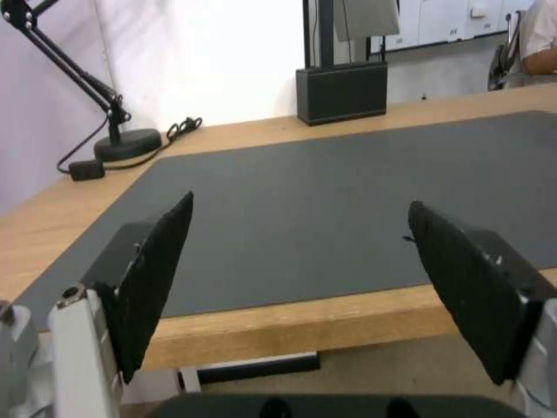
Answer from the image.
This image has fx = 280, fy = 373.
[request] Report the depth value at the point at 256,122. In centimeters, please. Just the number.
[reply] 79.8
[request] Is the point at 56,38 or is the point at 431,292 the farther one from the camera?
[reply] point at 56,38
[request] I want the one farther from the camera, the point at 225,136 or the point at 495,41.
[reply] point at 495,41
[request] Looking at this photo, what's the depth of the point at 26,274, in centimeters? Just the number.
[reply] 28.6
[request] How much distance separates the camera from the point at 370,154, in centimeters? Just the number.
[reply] 47.3
